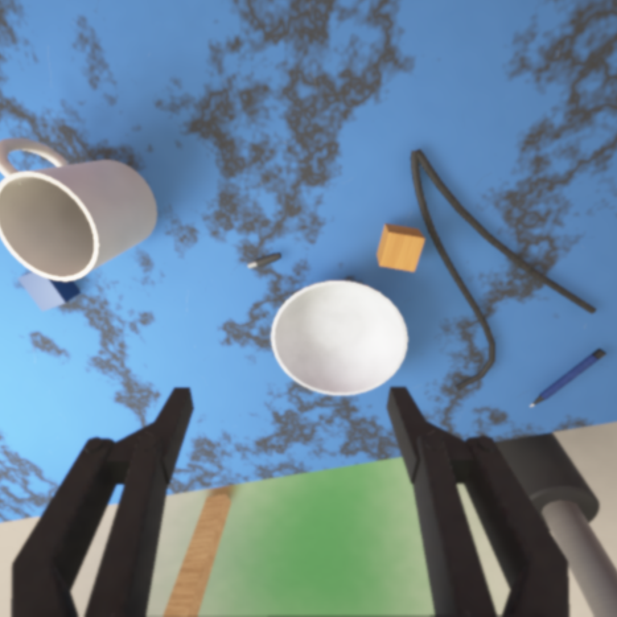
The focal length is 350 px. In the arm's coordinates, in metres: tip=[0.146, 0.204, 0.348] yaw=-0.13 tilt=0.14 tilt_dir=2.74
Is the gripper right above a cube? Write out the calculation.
Cube: at (399, 247)
Where the gripper would land: (324, 222)
Gap right in the image ~ 0.070 m
Gap up in the image ~ -0.013 m
Image right, in the arm's axes = (cos(yaw), sin(yaw)) = (cos(-0.13), sin(-0.13)) = (0.992, -0.130)
Image up, in the arm's axes = (-sin(yaw), cos(yaw)) = (0.130, 0.992)
Move = gap right * image right + gap up * image up = 0.070 * (0.992, -0.130) + (-0.013) * (0.130, 0.992) = (0.068, -0.022) m
Goal = tip + move = (0.146, 0.204) + (0.068, -0.022) = (0.214, 0.182) m
Length of the move = sqrt(0.068**2 + (-0.022)**2) = 0.071 m
Lined up (within 0.02 m)? 0.071 >= 0.02, so no
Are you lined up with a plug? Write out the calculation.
Plug: at (264, 260)
Where the gripper would land: (324, 222)
Gap right in the image ~ -0.059 m
Gap up in the image ~ -0.040 m
Image right, in the arm's axes = (cos(yaw), sin(yaw)) = (cos(-0.13), sin(-0.13)) = (0.992, -0.130)
Image up, in the arm's axes = (-sin(yaw), cos(yaw)) = (0.130, 0.992)
Move = gap right * image right + gap up * image up = -0.059 * (0.992, -0.130) + (-0.040) * (0.130, 0.992) = (-0.064, -0.032) m
Goal = tip + move = (0.146, 0.204) + (-0.064, -0.032) = (0.082, 0.172) m
Length of the move = sqrt((-0.064)**2 + (-0.032)**2) = 0.072 m
Lined up (within 0.02 m)? 0.072 >= 0.02, so no
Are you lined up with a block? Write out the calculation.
Block: at (48, 290)
Where the gripper would land: (324, 222)
Gap right in the image ~ -0.306 m
Gap up in the image ~ -0.080 m
Image right, in the arm's axes = (cos(yaw), sin(yaw)) = (cos(-0.13), sin(-0.13)) = (0.992, -0.130)
Image up, in the arm's axes = (-sin(yaw), cos(yaw)) = (0.130, 0.992)
Move = gap right * image right + gap up * image up = -0.306 * (0.992, -0.130) + (-0.080) * (0.130, 0.992) = (-0.314, -0.040) m
Goal = tip + move = (0.146, 0.204) + (-0.314, -0.040) = (-0.168, 0.164) m
Length of the move = sqrt((-0.314)**2 + (-0.040)**2) = 0.317 m
Lined up (within 0.02 m)? 0.317 >= 0.02, so no
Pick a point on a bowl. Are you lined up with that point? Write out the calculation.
Bowl: at (338, 337)
Where the gripper would land: (324, 222)
Gap right in the image ~ 0.022 m
Gap up in the image ~ -0.131 m
Image right, in the arm's axes = (cos(yaw), sin(yaw)) = (cos(-0.13), sin(-0.13)) = (0.992, -0.130)
Image up, in the arm's axes = (-sin(yaw), cos(yaw)) = (0.130, 0.992)
Move = gap right * image right + gap up * image up = 0.022 * (0.992, -0.130) + (-0.131) * (0.130, 0.992) = (0.005, -0.133) m
Goal = tip + move = (0.146, 0.204) + (0.005, -0.133) = (0.151, 0.071) m
Length of the move = sqrt(0.005**2 + (-0.133)**2) = 0.133 m
Lined up (within 0.02 m)? 0.133 >= 0.02, so no
